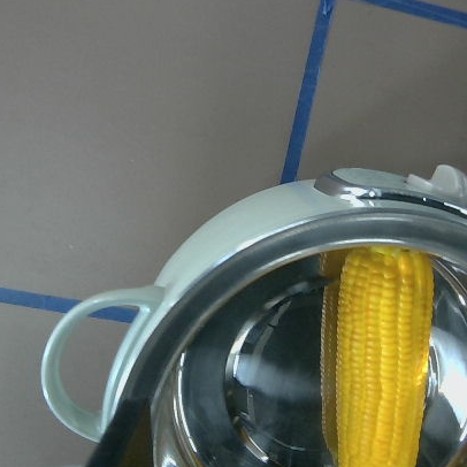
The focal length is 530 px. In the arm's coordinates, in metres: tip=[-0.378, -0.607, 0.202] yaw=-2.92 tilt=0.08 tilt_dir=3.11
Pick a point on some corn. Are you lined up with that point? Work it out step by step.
Corn: at (383, 313)
Going straight down, the gripper lands at: (268, 280)
Error right in the picture: about 0.056 m
Error up in the picture: about -0.007 m
Picture right, in the arm's axes = (cos(yaw), sin(yaw)) = (cos(-2.92), sin(-2.92)) = (-0.976, -0.220)
Picture up, in the arm's axes = (-sin(yaw), cos(yaw)) = (0.220, -0.976)
Move = error right * picture right + error up * picture up = 0.056 * (-0.976, -0.220) + (-0.007) * (0.220, -0.976) = (-0.056, -0.005) m
Target = tip + move = (-0.378, -0.607) + (-0.056, -0.005) = (-0.434, -0.612) m
Length of the move = sqrt((-0.056)^2 + (-0.005)^2) = 0.056 m
Lined up (within 0.02 m)? 0.056 >= 0.02, so no
